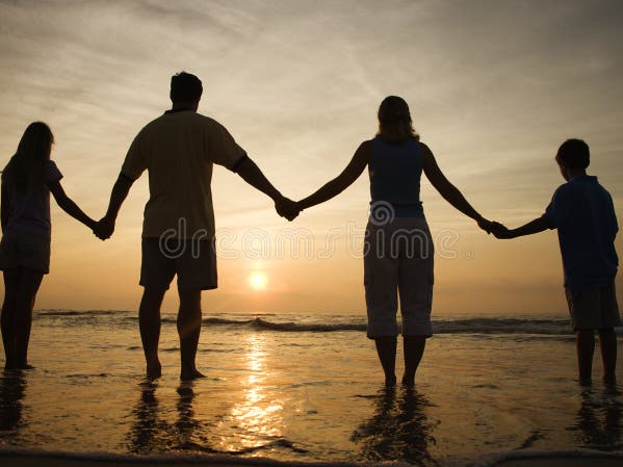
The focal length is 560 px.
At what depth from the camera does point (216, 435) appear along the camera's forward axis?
2.72 metres

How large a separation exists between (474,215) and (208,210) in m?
2.46

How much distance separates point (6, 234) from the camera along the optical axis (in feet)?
18.1

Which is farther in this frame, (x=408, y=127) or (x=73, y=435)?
(x=408, y=127)

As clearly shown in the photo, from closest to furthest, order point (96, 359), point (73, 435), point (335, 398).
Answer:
point (73, 435) < point (335, 398) < point (96, 359)

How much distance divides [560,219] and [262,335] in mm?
10409

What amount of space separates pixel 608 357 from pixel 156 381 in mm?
3961

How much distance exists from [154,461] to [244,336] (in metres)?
11.6

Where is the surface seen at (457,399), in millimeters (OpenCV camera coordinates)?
(1034, 1181, 3982)

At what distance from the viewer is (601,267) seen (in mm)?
4915

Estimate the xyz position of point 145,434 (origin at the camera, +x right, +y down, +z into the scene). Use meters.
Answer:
(-0.80, 0.97, 2.72)

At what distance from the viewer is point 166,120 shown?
15.8 ft

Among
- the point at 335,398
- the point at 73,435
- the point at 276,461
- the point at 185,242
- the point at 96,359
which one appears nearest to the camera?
the point at 276,461

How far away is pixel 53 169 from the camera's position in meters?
5.61

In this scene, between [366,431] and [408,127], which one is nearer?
[366,431]

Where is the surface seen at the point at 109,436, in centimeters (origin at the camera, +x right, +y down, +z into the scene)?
(-96, 97, 269)

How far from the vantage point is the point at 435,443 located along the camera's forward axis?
8.72ft

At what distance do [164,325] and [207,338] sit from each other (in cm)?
709

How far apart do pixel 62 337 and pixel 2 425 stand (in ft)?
28.6

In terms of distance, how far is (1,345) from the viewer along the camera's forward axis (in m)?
8.38

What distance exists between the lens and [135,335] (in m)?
11.4

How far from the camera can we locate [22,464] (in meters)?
2.24

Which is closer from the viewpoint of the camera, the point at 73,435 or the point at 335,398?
the point at 73,435
